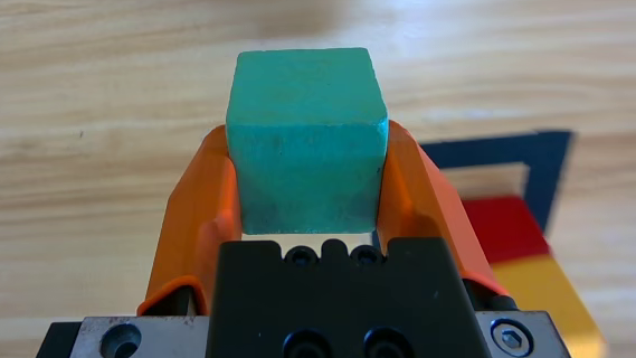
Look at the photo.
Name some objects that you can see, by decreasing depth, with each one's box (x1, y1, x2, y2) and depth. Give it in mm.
red block: [464, 196, 550, 264]; 226 mm
dark blue square frame: [421, 130, 573, 233]; 224 mm

